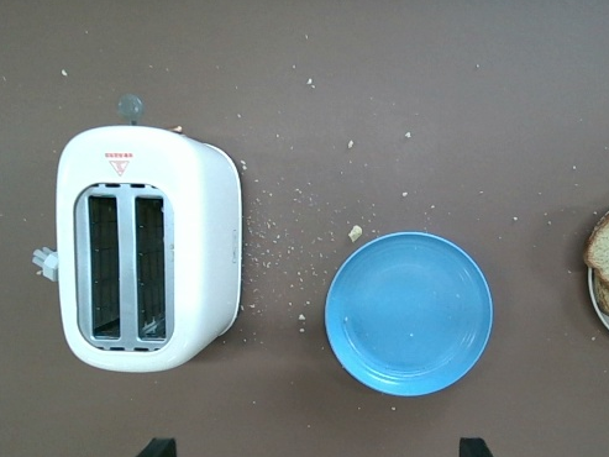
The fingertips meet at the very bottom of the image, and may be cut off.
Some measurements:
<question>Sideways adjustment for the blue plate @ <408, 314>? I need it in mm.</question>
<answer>right by 80</answer>
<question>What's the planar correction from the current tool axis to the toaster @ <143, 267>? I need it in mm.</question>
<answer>left by 180 and up by 38</answer>
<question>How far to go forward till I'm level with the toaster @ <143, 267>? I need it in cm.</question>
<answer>27.9</answer>
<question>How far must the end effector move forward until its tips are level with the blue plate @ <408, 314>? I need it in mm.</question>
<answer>420</answer>
